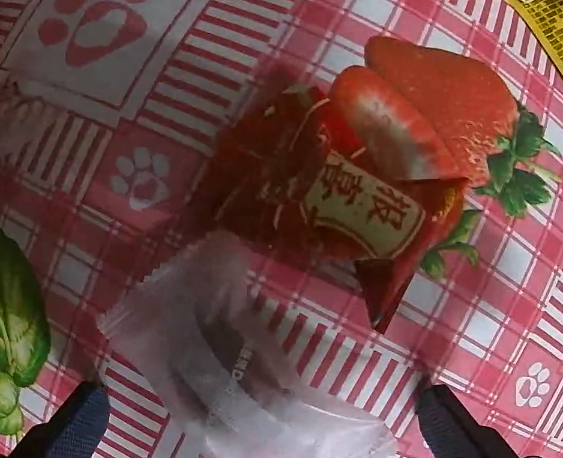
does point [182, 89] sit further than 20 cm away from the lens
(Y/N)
N.
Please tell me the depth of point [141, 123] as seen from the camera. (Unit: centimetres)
Approx. 10.6 cm.
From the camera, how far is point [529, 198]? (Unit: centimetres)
Approx. 11.2 cm.
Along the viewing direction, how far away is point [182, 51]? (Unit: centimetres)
Approx. 10.6 cm.
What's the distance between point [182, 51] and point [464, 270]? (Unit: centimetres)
Approx. 11.4 cm.
